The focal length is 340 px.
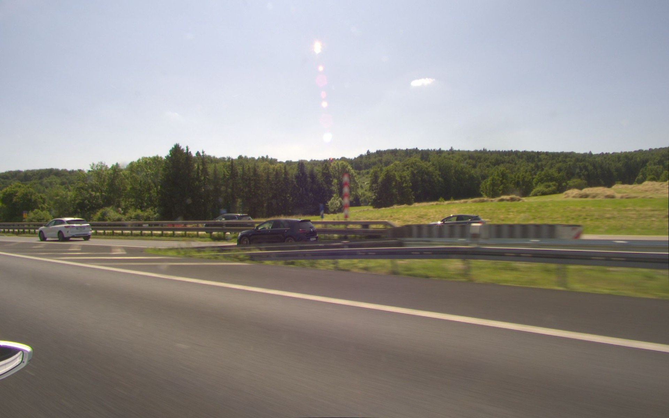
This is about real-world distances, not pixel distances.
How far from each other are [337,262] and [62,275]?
25.0ft

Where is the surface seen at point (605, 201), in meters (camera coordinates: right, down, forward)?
(24.58, -1.21, 31.05)

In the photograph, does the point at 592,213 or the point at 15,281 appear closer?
the point at 15,281

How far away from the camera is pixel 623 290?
6987 mm

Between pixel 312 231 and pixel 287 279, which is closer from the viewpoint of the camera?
pixel 287 279

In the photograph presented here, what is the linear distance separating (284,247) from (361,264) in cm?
418

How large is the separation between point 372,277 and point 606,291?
4995 mm

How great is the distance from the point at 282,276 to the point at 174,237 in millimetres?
18417

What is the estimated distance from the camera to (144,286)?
7.63 m

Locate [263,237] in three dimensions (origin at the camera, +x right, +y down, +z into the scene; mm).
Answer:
(-3457, 1024, 16533)

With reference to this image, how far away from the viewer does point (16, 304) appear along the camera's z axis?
6.09 m

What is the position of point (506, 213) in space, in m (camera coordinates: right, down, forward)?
(16.00, -0.14, 32.00)

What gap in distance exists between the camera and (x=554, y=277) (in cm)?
863

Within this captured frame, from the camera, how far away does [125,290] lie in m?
7.14

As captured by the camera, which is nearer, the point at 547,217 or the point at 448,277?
the point at 448,277

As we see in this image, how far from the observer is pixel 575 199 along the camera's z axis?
39.1 m

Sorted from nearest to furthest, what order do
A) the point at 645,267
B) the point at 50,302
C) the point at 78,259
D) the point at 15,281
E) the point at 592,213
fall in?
the point at 50,302 → the point at 645,267 → the point at 15,281 → the point at 78,259 → the point at 592,213

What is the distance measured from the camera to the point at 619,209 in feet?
94.2

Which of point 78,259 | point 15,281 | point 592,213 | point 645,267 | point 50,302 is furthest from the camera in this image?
point 592,213

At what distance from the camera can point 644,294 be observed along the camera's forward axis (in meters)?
6.88

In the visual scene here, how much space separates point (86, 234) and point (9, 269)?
16080 mm

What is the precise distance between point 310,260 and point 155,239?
17369 mm

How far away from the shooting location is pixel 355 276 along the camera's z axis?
901 cm
